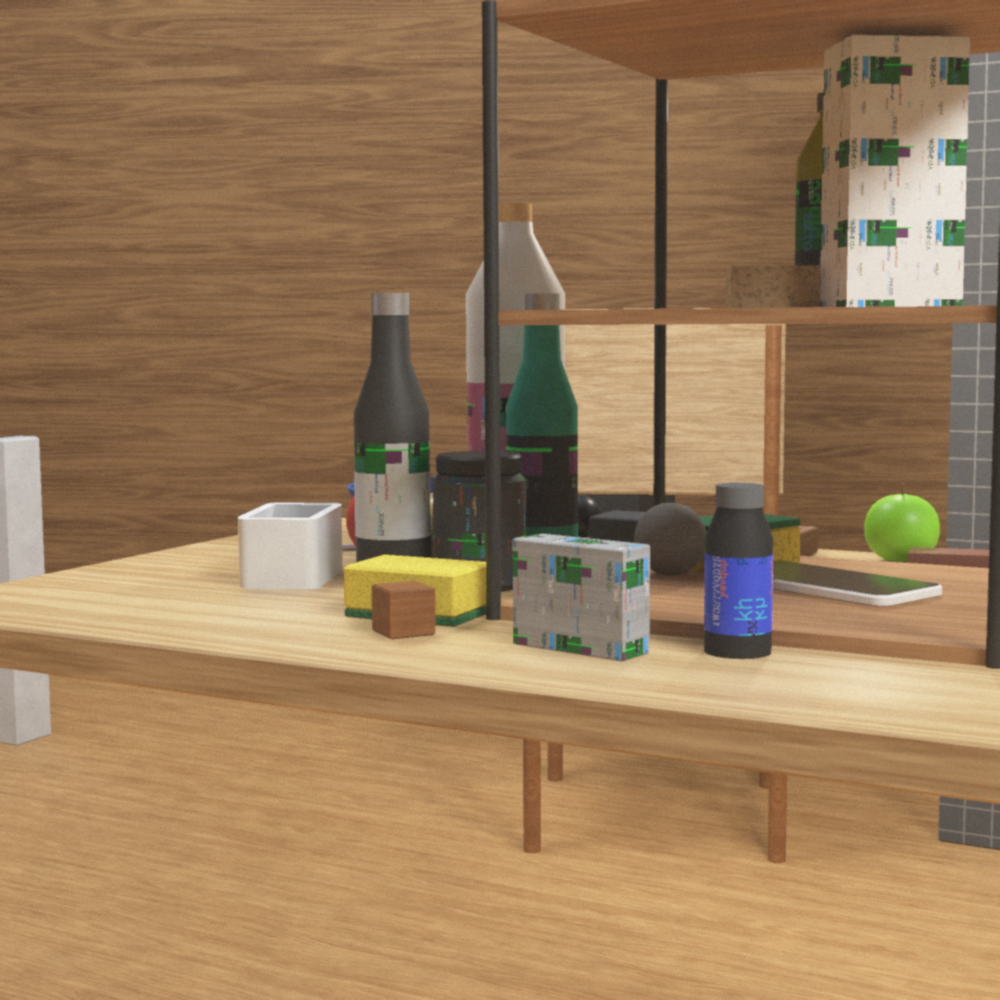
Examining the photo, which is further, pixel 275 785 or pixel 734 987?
pixel 275 785

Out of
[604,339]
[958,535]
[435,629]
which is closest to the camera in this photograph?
[435,629]

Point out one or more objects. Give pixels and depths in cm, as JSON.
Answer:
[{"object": "ball", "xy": [672, 538], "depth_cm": 117.0}, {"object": "bottle", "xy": [391, 442], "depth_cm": 118.6}]

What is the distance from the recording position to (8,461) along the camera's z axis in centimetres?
297.6

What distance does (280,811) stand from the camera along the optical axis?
262.1 centimetres

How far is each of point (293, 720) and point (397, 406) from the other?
2.132 metres

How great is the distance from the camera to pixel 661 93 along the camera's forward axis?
1304 mm

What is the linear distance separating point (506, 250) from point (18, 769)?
193.0 centimetres

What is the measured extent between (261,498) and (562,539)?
10.193ft

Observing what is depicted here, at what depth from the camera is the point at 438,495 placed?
118.7 centimetres

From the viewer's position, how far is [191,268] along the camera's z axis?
156.35 inches

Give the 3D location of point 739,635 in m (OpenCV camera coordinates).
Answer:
(0.148, 0.084, 0.948)

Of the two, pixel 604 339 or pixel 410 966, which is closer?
pixel 410 966

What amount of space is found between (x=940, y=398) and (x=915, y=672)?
299.0cm

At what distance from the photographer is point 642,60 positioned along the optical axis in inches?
47.56

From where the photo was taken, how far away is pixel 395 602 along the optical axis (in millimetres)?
1012

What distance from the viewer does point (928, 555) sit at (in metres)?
1.255

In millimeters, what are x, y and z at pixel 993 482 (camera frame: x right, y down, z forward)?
(292, -10, 909)
